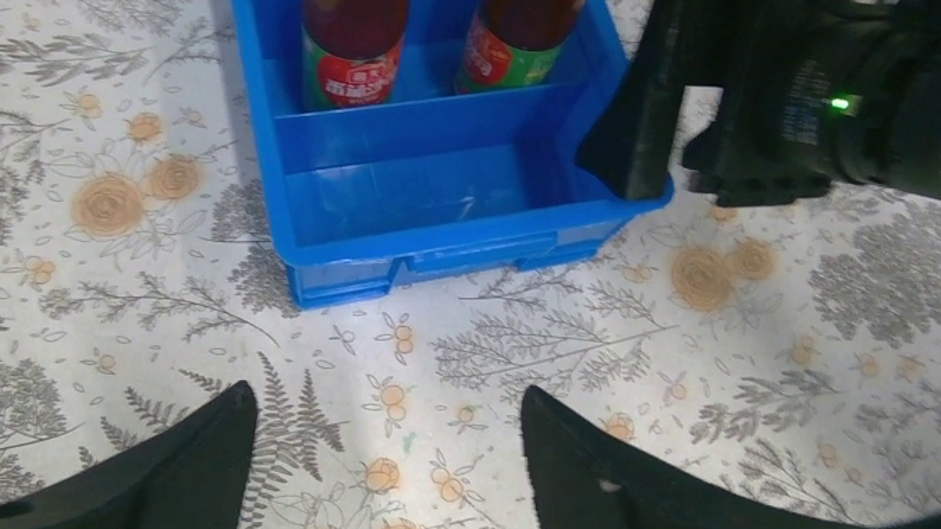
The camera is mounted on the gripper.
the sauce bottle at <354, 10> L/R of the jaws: left
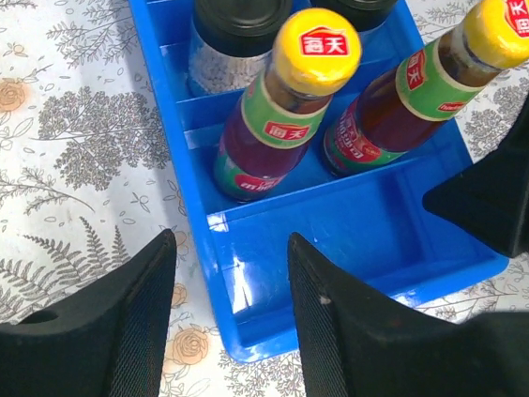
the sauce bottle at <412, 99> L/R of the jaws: right
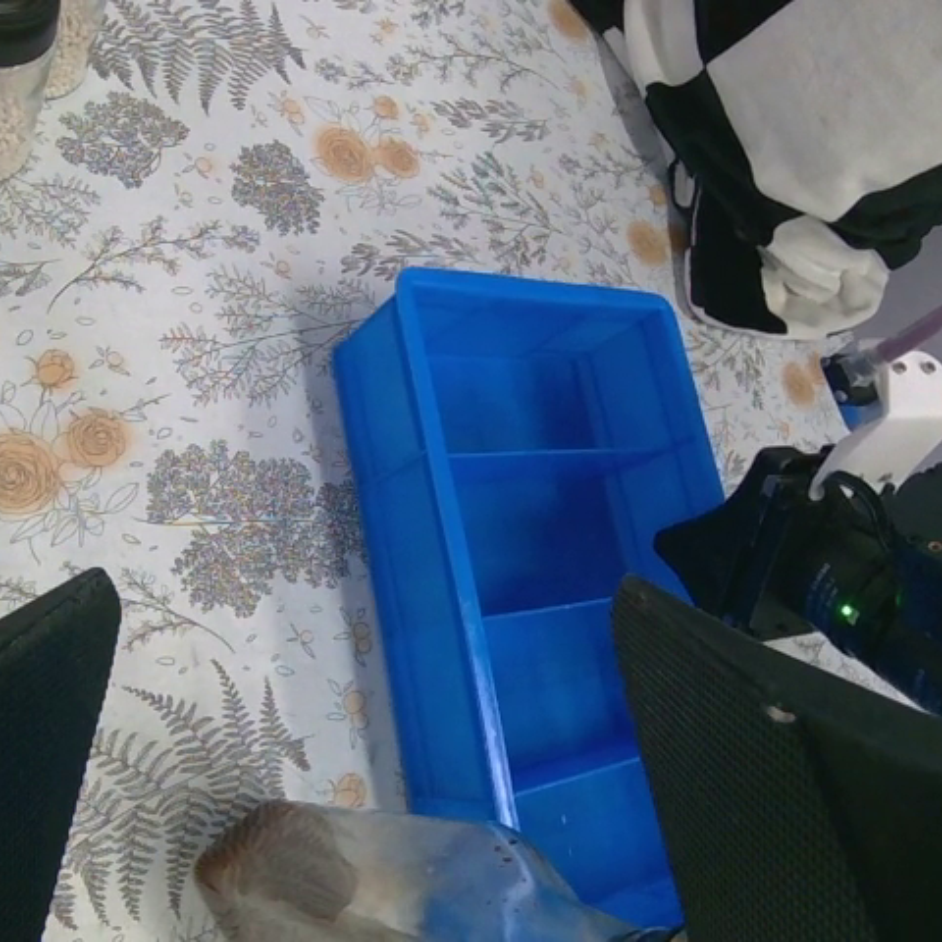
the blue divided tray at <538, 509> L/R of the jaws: right
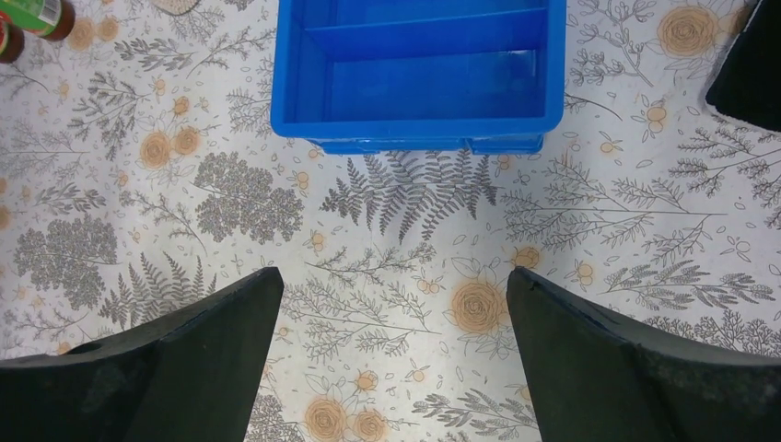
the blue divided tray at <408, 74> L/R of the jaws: right
